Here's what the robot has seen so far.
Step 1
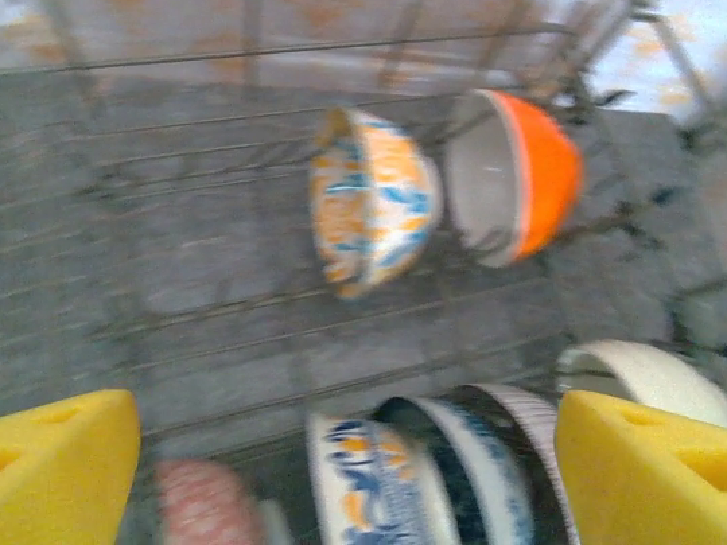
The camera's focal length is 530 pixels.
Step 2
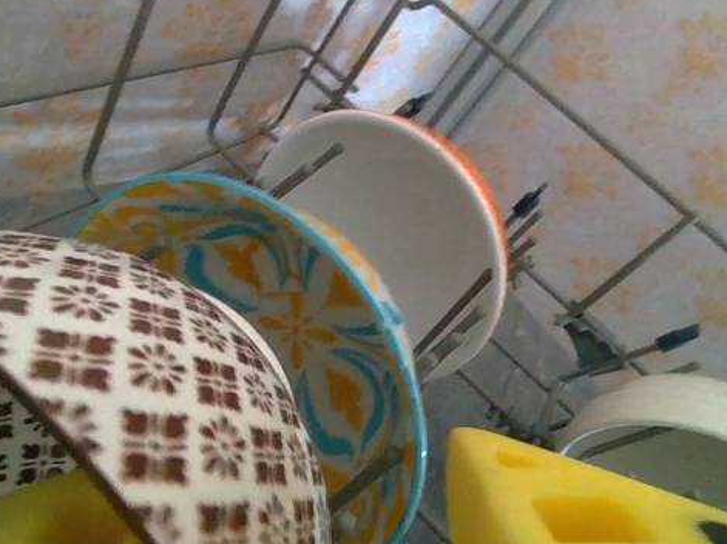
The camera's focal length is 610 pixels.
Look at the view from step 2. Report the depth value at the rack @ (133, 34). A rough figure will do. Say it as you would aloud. twenty-eight centimetres
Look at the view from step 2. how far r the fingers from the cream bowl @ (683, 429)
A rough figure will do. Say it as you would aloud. nineteen centimetres
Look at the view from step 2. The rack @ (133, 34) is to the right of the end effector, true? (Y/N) N
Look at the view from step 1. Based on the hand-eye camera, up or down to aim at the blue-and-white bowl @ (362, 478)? down
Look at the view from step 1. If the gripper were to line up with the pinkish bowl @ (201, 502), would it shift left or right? left
